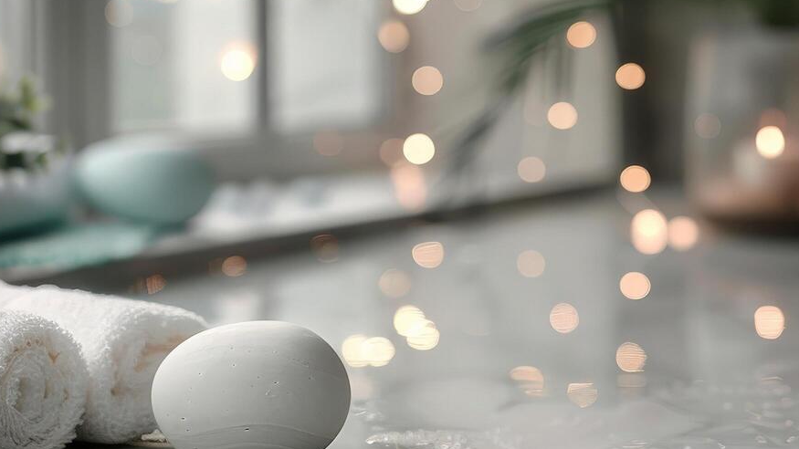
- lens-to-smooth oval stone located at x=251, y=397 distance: 1.0 m
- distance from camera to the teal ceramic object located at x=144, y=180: 1.7 m
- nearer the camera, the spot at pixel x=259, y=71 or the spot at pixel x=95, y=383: the spot at pixel x=95, y=383
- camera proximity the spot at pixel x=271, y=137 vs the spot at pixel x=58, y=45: the spot at pixel x=58, y=45
